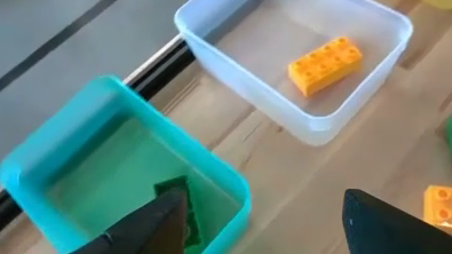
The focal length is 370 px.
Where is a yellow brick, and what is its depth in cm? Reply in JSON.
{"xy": [328, 64], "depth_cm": 35.5}
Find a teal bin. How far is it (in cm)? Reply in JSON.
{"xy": [81, 173], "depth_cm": 36.3}
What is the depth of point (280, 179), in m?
0.330
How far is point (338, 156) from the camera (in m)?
0.332
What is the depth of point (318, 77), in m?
0.350
